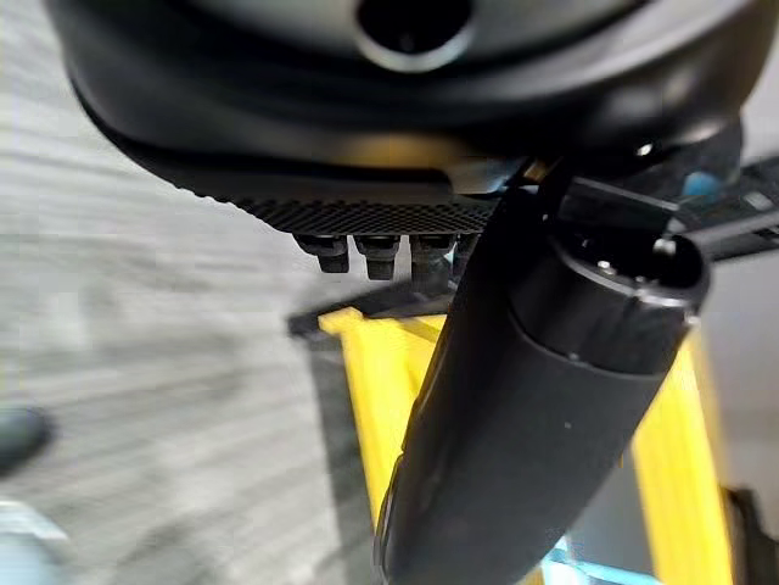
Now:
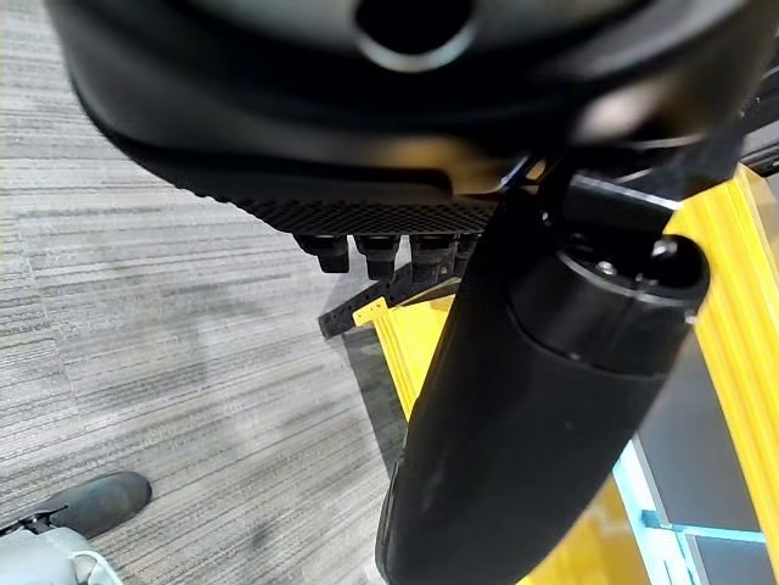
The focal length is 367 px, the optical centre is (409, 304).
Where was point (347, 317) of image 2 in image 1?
[315, 321]
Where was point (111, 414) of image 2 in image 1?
[56, 386]
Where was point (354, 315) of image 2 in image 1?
[320, 321]
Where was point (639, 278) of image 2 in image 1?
on the gripper
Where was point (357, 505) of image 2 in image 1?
[295, 510]
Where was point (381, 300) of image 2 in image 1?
[352, 310]
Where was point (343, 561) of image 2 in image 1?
[273, 563]
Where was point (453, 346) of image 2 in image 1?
on the gripper
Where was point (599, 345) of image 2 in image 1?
on the gripper
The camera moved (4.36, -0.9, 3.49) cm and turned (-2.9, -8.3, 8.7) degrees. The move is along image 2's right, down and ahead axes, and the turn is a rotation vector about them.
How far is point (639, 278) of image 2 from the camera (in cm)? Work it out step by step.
Match in image 1: it moves with the camera, so can't triangulate
Depth by eye ≈ 5.7 cm
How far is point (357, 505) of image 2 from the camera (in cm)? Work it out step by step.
Match in image 1: (295, 510)
Lens distortion: small
Without the rotation = (295, 510) rotated by (2.9, 8.3, -8.7) degrees = (382, 491)
Parallax in x = 382 − 357 = 25 px
Pixels from centre = 382 − 409 = -27 px
Depth = (focal length × move right − pixels from centre × move ahead) ÷ parallax = (367 × 4.36 − (-27) × 3.49) ÷ 25 = (1600.12 − (-94.23)) ÷ 25 = 1694.35 ÷ 25 = 67.8 cm
